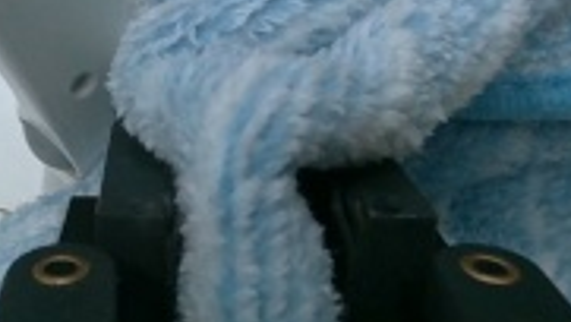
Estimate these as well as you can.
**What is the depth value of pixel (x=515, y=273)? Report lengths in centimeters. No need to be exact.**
7 cm

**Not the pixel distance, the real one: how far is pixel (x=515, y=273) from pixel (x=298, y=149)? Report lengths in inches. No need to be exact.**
1 in

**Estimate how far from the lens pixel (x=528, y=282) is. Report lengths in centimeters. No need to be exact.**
7 cm

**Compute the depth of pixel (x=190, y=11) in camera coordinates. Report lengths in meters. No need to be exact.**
0.08 m

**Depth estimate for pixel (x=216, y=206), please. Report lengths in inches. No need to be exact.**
3 in

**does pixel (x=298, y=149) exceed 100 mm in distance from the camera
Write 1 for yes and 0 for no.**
0

